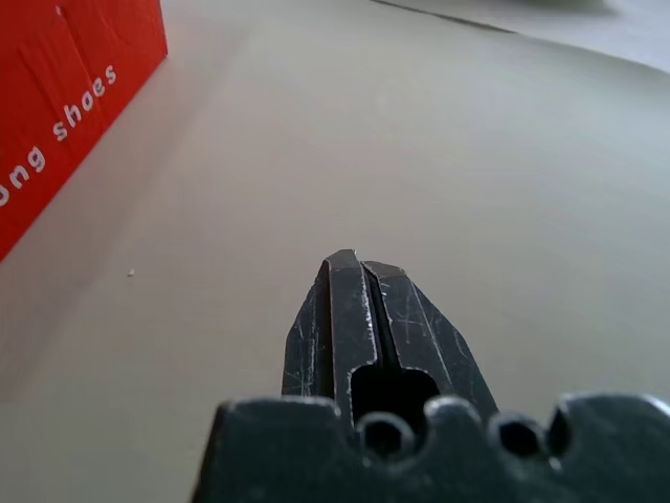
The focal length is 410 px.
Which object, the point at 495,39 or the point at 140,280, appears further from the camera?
the point at 495,39

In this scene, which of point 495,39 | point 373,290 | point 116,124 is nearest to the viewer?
point 373,290

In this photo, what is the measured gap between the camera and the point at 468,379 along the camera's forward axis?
0.062 m

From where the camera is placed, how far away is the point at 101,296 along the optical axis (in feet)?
0.433

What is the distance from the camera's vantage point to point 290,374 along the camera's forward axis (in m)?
0.065

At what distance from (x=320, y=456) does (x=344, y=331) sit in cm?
1.9

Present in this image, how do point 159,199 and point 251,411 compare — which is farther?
point 159,199

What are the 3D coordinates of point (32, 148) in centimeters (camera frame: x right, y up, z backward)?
(-10.5, 3.7, -14.5)

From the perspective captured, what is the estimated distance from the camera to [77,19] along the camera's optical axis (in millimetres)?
147

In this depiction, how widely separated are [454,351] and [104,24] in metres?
0.180

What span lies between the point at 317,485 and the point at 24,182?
152 millimetres

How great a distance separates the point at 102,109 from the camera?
17.3cm

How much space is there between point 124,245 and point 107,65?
8.2cm

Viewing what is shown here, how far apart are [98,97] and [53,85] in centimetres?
2.5

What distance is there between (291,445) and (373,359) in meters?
0.017

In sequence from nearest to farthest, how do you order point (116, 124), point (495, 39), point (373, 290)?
point (373, 290)
point (116, 124)
point (495, 39)

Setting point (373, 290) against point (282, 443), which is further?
point (373, 290)

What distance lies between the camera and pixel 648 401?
56 mm

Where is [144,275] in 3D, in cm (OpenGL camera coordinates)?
(-6.2, -0.8, -13.8)

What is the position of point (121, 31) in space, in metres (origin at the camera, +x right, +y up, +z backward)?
(-0.088, 0.093, -0.173)

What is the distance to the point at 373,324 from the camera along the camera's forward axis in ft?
0.225

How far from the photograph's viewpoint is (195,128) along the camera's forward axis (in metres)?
0.182

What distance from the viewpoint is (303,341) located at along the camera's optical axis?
2.72 inches
